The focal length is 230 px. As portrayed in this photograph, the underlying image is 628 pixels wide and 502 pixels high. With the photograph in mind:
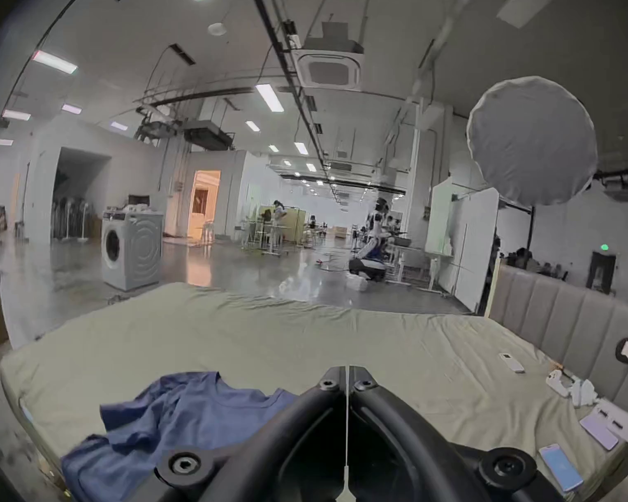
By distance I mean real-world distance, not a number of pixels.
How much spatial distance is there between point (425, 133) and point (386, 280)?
14.889 feet

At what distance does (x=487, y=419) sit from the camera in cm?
36.8

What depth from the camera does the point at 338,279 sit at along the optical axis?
13.513 feet

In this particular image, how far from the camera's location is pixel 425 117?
13.006ft

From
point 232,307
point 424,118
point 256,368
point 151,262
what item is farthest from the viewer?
point 424,118

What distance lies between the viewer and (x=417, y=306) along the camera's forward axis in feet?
9.430

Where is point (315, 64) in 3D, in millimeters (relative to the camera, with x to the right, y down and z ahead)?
(-83, -2739, 2762)

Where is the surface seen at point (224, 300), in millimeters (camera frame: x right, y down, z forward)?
(-448, 236, 1103)

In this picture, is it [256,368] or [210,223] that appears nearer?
[256,368]

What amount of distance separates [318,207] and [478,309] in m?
5.873

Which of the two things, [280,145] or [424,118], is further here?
[280,145]

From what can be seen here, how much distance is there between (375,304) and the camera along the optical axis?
9.316 feet

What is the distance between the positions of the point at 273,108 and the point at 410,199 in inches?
163.05

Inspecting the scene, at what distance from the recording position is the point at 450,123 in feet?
17.714

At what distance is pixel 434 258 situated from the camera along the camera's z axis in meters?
4.252

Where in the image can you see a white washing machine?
(133, 248)

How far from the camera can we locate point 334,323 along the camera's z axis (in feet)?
3.212

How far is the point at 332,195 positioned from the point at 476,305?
5876 mm
